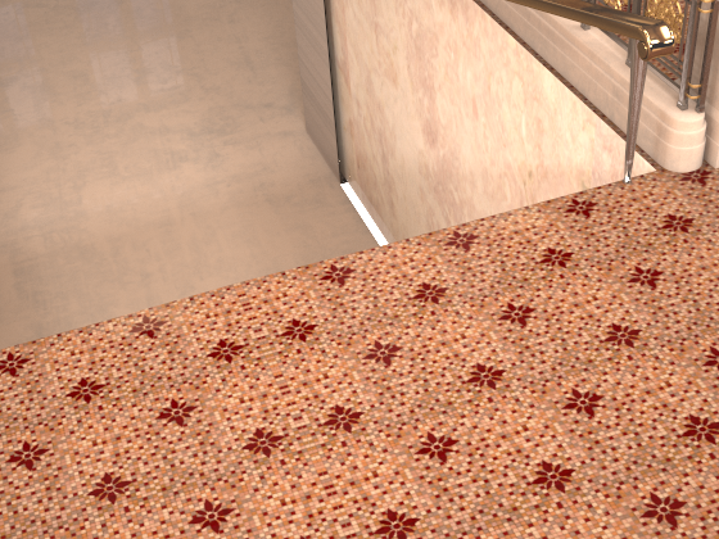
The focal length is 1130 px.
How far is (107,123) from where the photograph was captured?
39.3ft

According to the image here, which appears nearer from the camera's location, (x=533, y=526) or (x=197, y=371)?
(x=533, y=526)

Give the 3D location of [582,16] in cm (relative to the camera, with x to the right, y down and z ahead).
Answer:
(97, -111, 508)

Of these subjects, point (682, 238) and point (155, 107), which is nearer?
point (682, 238)

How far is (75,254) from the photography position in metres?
10.1

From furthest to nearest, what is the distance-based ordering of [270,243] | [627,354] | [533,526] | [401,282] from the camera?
[270,243], [401,282], [627,354], [533,526]

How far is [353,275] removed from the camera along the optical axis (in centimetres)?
479

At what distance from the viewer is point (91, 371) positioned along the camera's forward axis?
14.5 feet

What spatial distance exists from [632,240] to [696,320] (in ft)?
1.81

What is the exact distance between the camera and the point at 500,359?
4.32 metres

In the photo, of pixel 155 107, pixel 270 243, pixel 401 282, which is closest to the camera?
pixel 401 282

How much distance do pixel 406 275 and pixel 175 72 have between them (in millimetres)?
8623

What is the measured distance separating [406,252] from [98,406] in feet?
4.86

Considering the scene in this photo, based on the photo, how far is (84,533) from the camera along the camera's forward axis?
3763 millimetres

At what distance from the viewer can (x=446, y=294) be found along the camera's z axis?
183 inches

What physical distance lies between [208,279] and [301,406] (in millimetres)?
5660

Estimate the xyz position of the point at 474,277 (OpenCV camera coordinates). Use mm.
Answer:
(474, 37, 4722)

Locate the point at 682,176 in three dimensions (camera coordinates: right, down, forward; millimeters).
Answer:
(1445, -413, 5197)

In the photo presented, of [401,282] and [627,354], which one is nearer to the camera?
[627,354]

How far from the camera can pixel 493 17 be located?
21.6 feet

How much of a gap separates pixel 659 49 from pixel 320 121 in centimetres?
643

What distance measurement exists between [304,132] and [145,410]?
24.8 ft

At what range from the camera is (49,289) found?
9762 millimetres
